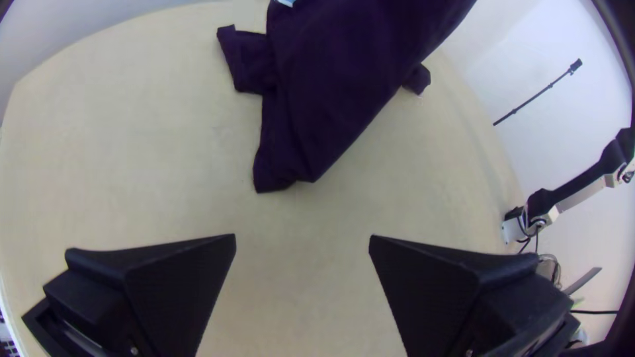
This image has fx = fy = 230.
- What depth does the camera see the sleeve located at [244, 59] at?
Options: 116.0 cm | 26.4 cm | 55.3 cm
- 26.4 cm
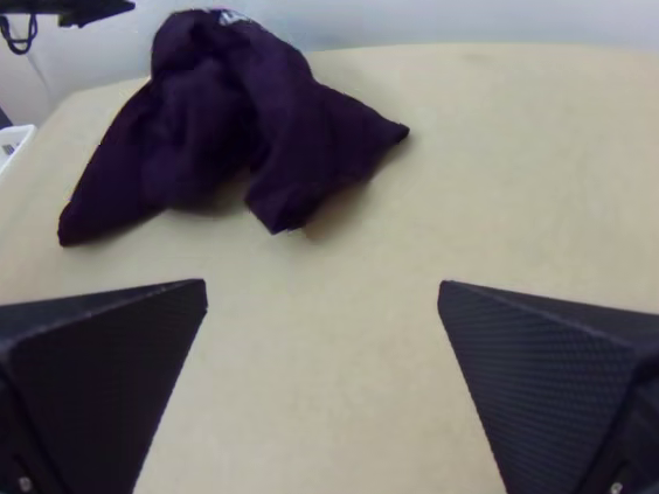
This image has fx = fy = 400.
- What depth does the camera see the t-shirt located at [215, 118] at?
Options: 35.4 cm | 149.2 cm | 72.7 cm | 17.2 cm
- 35.4 cm
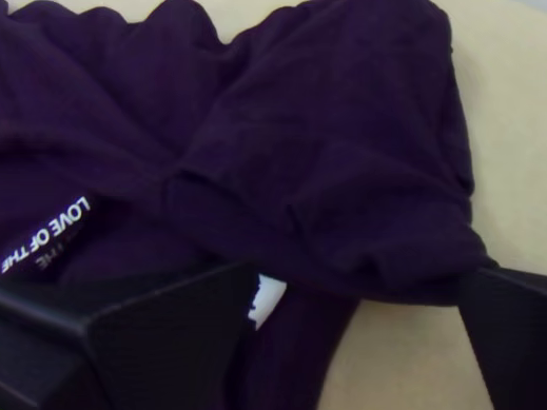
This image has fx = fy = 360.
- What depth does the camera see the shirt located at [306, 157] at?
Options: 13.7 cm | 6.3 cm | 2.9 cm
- 13.7 cm
